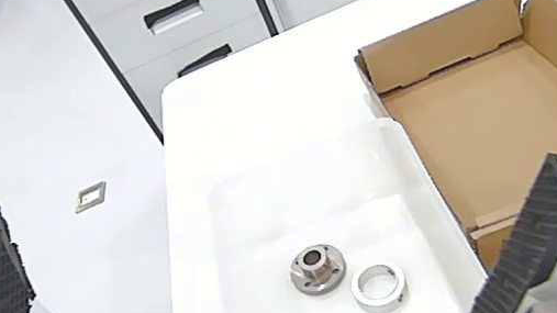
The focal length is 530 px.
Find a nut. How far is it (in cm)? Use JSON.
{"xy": [319, 268], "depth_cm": 50.6}
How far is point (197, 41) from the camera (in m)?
1.180
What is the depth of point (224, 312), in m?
0.474
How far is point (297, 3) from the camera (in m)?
1.162
